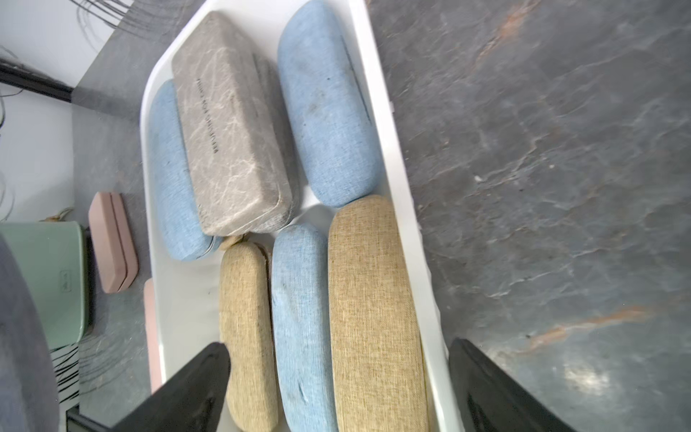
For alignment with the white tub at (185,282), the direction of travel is left.
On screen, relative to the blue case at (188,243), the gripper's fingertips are lower.
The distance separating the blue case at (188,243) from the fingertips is 16.6 centimeters.
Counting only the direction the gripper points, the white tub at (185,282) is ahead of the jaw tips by 12.8 centimeters.
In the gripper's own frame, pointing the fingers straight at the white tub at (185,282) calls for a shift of 15.7 centimeters left and 7.9 centimeters down.
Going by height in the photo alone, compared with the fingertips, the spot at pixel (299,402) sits lower.
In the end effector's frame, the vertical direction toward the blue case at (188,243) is down.
